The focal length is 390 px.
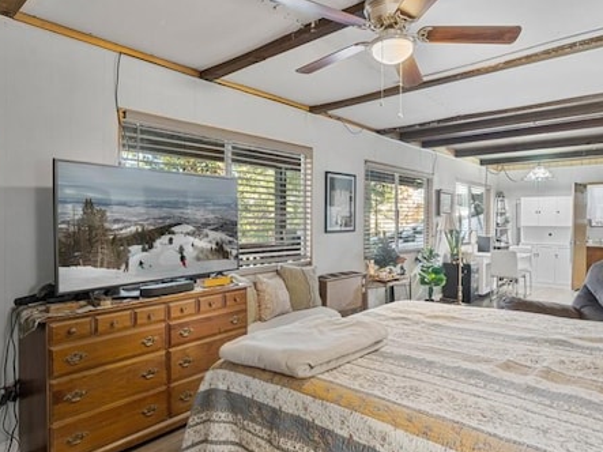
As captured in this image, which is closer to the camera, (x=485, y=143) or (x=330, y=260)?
(x=330, y=260)

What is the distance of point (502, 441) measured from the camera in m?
0.93

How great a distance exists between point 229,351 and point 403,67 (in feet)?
6.33

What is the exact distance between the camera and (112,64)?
2944 millimetres

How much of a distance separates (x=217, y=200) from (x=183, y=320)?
943 mm

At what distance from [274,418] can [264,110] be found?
3131 millimetres

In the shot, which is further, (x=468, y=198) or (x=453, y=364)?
(x=468, y=198)

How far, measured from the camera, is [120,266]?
267 centimetres

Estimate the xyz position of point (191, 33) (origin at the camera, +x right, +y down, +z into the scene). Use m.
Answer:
(-0.71, -1.27, 2.68)

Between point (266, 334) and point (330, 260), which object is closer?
point (266, 334)

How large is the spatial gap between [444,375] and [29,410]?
2.34m

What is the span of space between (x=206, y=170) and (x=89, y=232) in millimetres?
1199

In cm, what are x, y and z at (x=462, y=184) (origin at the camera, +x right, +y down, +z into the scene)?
(317, -82, 727)

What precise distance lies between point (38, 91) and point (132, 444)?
2234 mm

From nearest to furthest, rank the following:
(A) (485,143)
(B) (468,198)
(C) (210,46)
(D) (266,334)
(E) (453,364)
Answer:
(E) (453,364) → (D) (266,334) → (C) (210,46) → (A) (485,143) → (B) (468,198)

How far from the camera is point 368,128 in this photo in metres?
5.10

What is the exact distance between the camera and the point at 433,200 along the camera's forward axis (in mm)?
6329

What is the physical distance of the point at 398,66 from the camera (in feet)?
8.35

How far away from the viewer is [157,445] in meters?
2.58

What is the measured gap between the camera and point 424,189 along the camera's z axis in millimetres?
6270

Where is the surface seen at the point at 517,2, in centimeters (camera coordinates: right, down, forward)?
(122, -126, 202)

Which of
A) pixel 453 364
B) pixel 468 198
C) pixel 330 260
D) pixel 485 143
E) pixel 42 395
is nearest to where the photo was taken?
pixel 453 364

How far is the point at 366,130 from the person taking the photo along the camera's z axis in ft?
16.7
